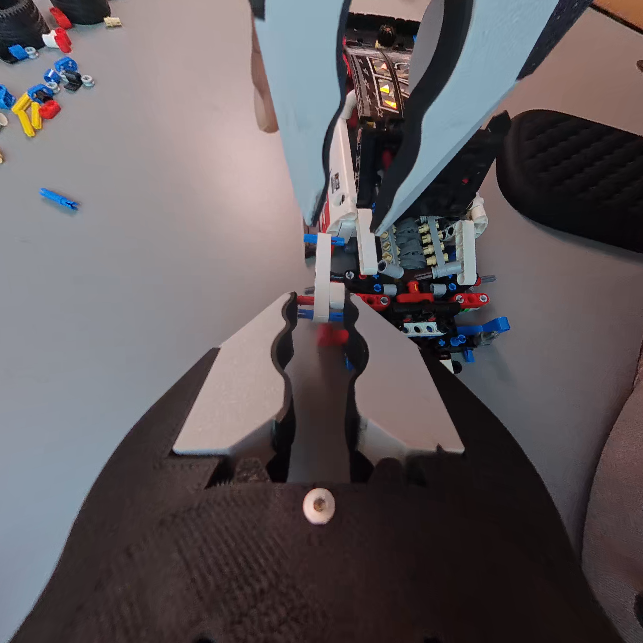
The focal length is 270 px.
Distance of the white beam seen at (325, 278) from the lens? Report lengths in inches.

5.7

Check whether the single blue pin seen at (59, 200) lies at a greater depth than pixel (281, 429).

Yes

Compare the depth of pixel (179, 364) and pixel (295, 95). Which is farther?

pixel (179, 364)

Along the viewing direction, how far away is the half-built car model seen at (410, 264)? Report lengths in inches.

6.4

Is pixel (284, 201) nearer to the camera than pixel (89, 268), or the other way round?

pixel (89, 268)

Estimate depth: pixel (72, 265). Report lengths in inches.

6.6

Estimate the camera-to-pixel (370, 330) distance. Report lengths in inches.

4.1

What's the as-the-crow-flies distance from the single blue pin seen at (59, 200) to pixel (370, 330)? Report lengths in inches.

8.6

